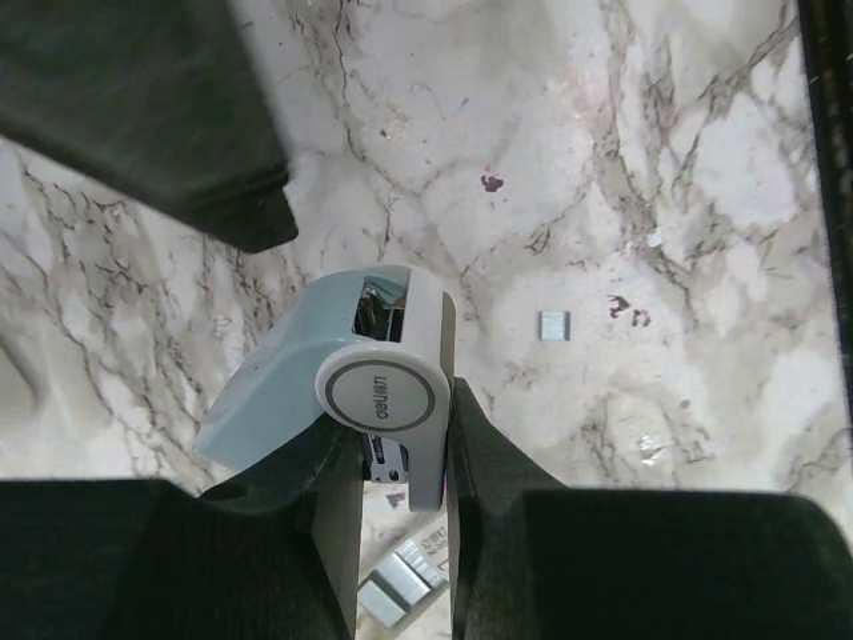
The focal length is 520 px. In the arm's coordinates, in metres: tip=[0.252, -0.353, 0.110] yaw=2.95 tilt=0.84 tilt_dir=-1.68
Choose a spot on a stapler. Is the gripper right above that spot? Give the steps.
Stapler: pixel (360, 350)
Where the gripper would land: (407, 392)
Gap right in the picture: about 0.000 m
Gap up in the picture: about 0.016 m
Picture right, in the arm's axes = (cos(yaw), sin(yaw)) = (cos(2.95), sin(2.95)) = (-0.982, 0.190)
Picture up, in the arm's axes = (-sin(yaw), cos(yaw)) = (-0.190, -0.982)
Move = gap right * picture right + gap up * picture up = 0.000 * (-0.982, 0.190) + 0.016 * (-0.190, -0.982) = (-0.003, -0.016) m
Goal = tip + move = (0.252, -0.353) + (-0.003, -0.016) = (0.249, -0.369) m
Length of the move = sqrt((-0.003)^2 + (-0.016)^2) = 0.016 m
Lined up (within 0.02 m)? 0.016 < 0.02, so yes
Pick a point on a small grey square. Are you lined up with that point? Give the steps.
Small grey square: pixel (555, 323)
Where the gripper would land: (407, 392)
Gap right in the picture: about 0.055 m
Gap up in the picture: about 0.017 m
Picture right, in the arm's axes = (cos(yaw), sin(yaw)) = (cos(2.95), sin(2.95)) = (-0.982, 0.190)
Picture up, in the arm's axes = (-sin(yaw), cos(yaw)) = (-0.190, -0.982)
Move = gap right * picture right + gap up * picture up = 0.055 * (-0.982, 0.190) + 0.017 * (-0.190, -0.982) = (-0.057, -0.006) m
Goal = tip + move = (0.252, -0.353) + (-0.057, -0.006) = (0.195, -0.359) m
Length of the move = sqrt((-0.057)^2 + (-0.006)^2) = 0.057 m
Lined up (within 0.02 m)? 0.057 >= 0.02, so no
